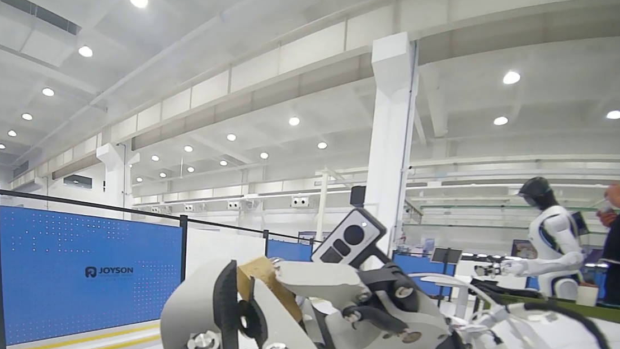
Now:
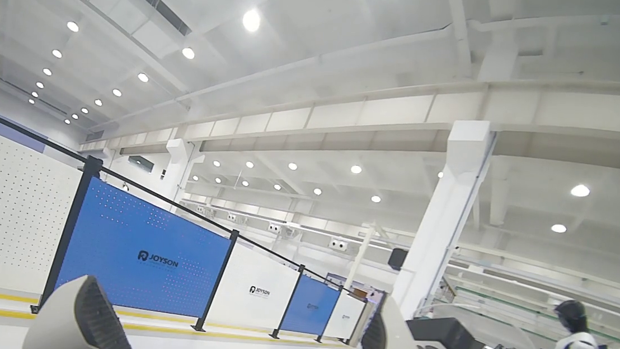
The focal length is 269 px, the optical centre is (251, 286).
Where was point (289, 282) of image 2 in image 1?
[259, 251]
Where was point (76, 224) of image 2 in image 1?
[3, 261]
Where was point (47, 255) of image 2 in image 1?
out of view
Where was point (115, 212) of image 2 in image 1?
[41, 235]
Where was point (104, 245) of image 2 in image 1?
[42, 274]
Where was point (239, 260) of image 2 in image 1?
[198, 246]
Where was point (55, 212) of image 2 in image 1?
out of view
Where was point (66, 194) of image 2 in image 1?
out of view
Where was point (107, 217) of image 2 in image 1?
[34, 243]
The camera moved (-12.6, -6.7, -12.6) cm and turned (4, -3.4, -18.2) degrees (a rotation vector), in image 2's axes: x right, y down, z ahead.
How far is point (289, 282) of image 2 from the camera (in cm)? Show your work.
Same point in image 1: (259, 251)
Lens distortion: small
With the camera's turn undone = (259, 251) rotated by (-4, 3.4, 18.2) degrees = (282, 276)
Parallax in x = 282 - 289 = -7 px, too small to triangulate
Depth: about 367.6 cm
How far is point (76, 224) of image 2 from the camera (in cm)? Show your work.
Same point in image 1: (3, 261)
Lens distortion: too large to triangulate
Depth: about 179.0 cm
